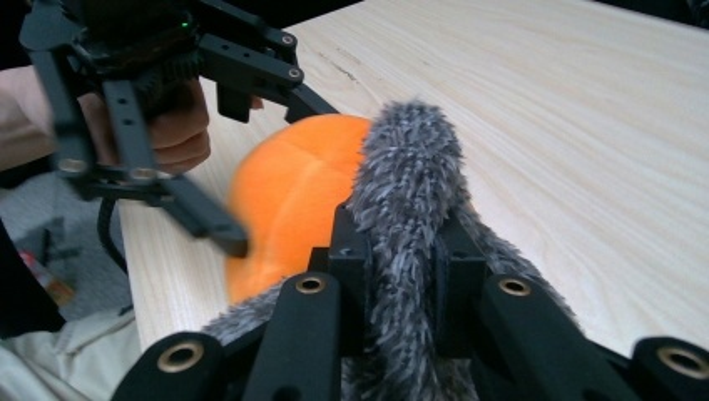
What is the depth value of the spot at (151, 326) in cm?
Estimated at 23 centimetres.
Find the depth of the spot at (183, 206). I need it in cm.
The camera is 14 centimetres from the spot at (183, 206).
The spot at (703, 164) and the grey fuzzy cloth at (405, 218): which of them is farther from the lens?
The spot at (703, 164) is the farther one.
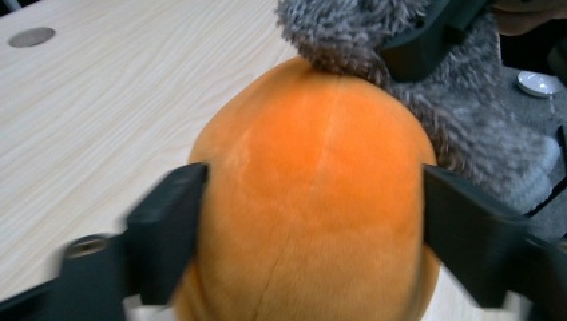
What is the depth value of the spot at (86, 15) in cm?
Estimated at 38 centimetres.
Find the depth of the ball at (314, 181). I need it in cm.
The camera is 7 centimetres from the ball at (314, 181).
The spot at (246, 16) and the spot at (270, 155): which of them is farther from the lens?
The spot at (246, 16) is the farther one.
